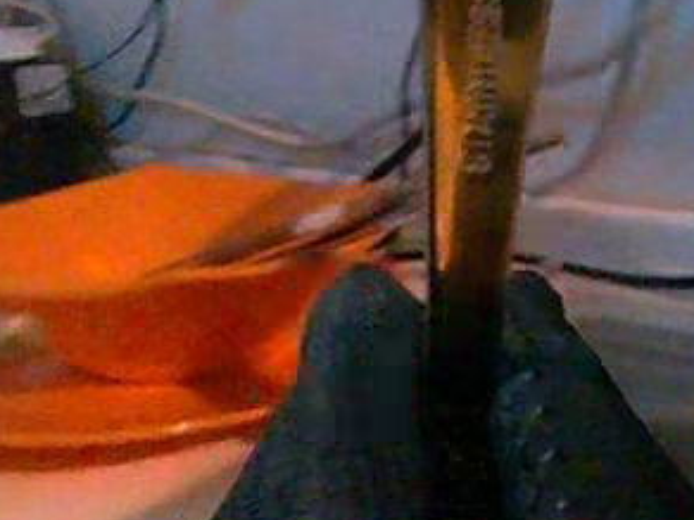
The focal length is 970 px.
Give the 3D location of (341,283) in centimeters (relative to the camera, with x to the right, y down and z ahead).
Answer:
(-0.1, 0.2, 9.1)

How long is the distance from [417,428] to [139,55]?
0.628m

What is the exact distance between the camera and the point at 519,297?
8.6cm

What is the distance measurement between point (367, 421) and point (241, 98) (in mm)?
548

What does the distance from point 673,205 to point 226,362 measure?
8.81 inches

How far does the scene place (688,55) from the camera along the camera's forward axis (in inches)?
16.44

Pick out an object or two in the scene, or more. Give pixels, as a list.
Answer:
- orange bowl [124, 241]

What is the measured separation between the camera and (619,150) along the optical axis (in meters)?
0.454

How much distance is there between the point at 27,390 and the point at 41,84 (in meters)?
0.341

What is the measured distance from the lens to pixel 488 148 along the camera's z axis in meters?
0.069

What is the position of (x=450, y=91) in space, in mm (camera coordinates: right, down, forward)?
(7, -12, 68)

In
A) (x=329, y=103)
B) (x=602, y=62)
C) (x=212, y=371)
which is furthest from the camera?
(x=329, y=103)

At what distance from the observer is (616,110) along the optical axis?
0.447 m

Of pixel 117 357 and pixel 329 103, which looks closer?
pixel 117 357

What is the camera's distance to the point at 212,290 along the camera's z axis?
0.327 meters

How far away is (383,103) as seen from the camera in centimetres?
52.6

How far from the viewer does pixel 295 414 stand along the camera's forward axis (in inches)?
2.86

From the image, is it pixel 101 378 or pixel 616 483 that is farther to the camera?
pixel 101 378
